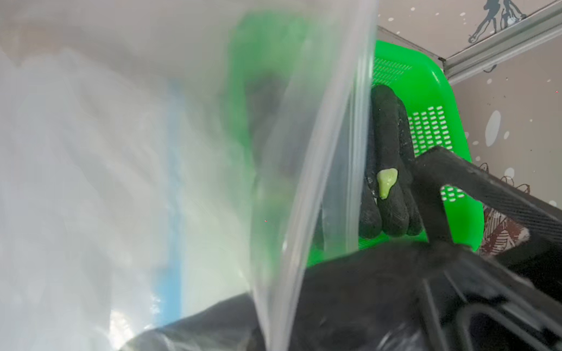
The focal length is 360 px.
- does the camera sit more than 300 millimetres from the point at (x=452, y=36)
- Yep
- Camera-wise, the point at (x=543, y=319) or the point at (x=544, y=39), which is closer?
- The point at (x=543, y=319)
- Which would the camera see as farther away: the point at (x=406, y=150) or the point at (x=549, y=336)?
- The point at (x=406, y=150)
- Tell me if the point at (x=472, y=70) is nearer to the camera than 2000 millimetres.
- Yep
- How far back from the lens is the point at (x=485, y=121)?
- 738 millimetres
